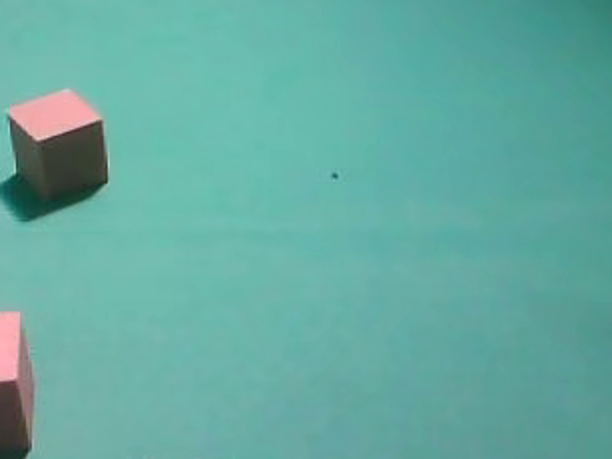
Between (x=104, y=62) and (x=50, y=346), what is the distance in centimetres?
20.0

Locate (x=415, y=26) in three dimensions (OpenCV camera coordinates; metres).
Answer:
(0.053, -0.100, 0.497)

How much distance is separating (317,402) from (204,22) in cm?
26.8

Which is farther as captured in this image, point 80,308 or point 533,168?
point 533,168

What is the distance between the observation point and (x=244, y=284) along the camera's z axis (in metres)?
0.34

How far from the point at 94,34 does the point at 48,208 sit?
15.3 cm

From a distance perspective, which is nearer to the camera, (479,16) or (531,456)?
(531,456)

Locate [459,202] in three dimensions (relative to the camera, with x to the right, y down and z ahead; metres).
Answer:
(0.057, -0.010, 0.378)

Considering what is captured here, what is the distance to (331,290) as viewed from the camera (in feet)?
1.10

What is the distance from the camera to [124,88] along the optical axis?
1.472 ft

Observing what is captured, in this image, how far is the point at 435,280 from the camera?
1.119ft

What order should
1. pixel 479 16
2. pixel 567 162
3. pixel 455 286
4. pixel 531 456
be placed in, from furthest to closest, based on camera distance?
pixel 479 16, pixel 567 162, pixel 455 286, pixel 531 456

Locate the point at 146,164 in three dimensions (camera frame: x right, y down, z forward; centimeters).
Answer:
(-6.5, -2.7, 39.6)

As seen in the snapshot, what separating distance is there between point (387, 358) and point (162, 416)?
0.240ft

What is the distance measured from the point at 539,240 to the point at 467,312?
0.05 meters

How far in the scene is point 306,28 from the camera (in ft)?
1.63

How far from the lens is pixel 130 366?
0.991 feet

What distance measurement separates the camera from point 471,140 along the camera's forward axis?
0.41 meters

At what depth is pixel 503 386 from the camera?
302 millimetres

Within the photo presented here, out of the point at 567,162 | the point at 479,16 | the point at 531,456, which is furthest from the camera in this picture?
the point at 479,16

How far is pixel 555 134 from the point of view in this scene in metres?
0.42

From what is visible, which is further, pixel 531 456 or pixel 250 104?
pixel 250 104

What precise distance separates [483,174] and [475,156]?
0.01 m
